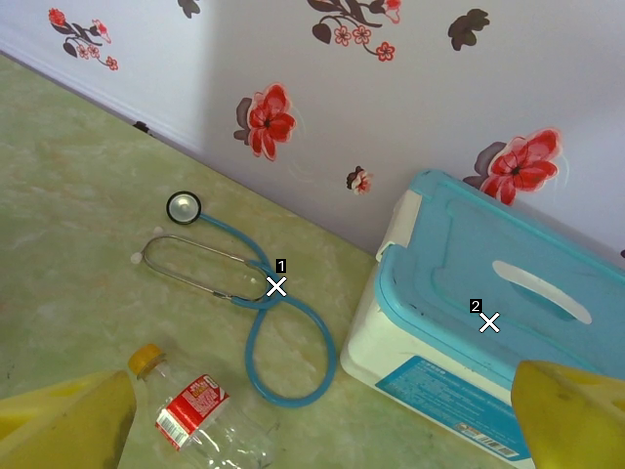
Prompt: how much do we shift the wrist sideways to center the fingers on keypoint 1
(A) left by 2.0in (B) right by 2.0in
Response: A

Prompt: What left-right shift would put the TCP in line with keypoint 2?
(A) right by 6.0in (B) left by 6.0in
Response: A

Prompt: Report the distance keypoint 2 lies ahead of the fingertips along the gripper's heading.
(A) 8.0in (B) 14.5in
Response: A

